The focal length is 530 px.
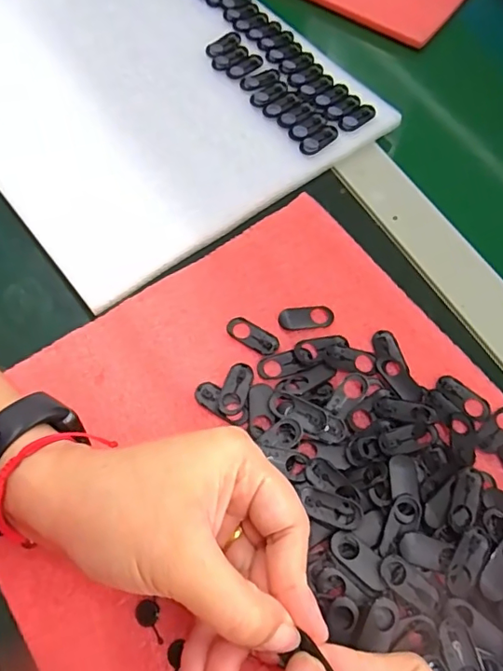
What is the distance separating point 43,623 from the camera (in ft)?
0.787

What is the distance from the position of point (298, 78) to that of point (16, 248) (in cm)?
23.7

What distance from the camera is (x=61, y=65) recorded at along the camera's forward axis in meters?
0.406

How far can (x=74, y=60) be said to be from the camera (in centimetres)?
41.2

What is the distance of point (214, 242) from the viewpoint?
335 millimetres

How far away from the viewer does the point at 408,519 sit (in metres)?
0.251

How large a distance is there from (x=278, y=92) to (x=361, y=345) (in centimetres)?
20.8

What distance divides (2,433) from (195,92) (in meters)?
0.289

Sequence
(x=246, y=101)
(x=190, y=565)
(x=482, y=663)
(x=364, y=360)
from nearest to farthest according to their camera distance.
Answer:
(x=190, y=565) → (x=482, y=663) → (x=364, y=360) → (x=246, y=101)

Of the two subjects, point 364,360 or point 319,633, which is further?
point 364,360

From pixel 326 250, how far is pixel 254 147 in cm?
9.6

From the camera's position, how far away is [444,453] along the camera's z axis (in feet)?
0.892

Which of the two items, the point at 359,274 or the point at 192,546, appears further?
the point at 359,274

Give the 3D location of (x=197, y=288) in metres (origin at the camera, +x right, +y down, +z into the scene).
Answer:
(-0.033, -0.028, 0.319)

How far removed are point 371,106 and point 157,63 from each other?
16.5 centimetres

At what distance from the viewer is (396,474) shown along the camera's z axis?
0.259 meters

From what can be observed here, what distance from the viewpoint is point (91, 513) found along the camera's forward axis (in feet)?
0.623

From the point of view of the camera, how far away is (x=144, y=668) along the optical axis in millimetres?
233

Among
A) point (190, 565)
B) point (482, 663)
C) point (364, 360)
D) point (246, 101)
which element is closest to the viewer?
point (190, 565)

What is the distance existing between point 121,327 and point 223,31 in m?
0.266

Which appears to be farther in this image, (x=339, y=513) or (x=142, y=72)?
(x=142, y=72)

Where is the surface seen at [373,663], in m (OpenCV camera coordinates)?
(0.045, 0.121, 0.196)

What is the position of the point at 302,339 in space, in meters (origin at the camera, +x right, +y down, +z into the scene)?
(0.029, 0.002, 0.304)
